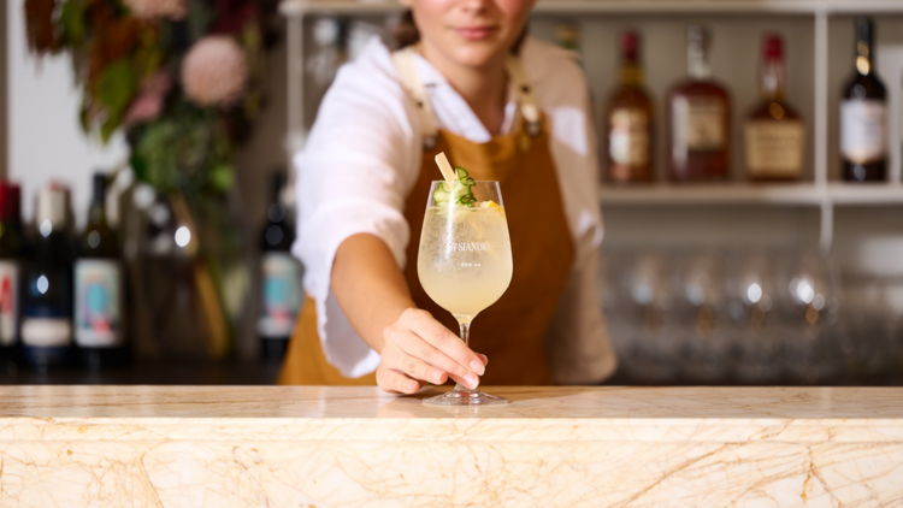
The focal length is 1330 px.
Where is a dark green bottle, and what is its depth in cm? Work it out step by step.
Position in the image: (99, 287)
Edges: (96, 173), (99, 366)
Apparent size = sqrt((99 - 96)^2 + (366 - 173)^2) = 193 px
Actual size ≈ 32.7 cm
Depth = focal length * actual size / apparent size = 1330 * 32.7 / 193 = 225.3 cm
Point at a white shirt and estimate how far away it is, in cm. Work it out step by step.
Position in the image: (389, 167)
Edges: (297, 170), (598, 206)
Apparent size = sqrt((598 - 297)^2 + (206 - 170)^2) = 303 px
Actual size ≈ 37.8 cm
Depth = focal length * actual size / apparent size = 1330 * 37.8 / 303 = 165.9 cm
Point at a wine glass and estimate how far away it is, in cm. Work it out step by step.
Position in the image: (465, 260)
Edges: (465, 178), (465, 405)
Apparent size = 405 - 178 = 227 px
Actual size ≈ 21.9 cm
Depth = focal length * actual size / apparent size = 1330 * 21.9 / 227 = 128.3 cm
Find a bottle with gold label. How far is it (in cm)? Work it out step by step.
Position in the image: (698, 118)
Edges: (697, 27), (698, 179)
Apparent size = sqrt((698 - 697)^2 + (179 - 27)^2) = 152 px
Actual size ≈ 26.3 cm
Depth = focal length * actual size / apparent size = 1330 * 26.3 / 152 = 230.1 cm
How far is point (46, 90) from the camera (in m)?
2.518
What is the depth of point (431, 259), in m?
1.288
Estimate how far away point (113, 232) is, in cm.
238.3
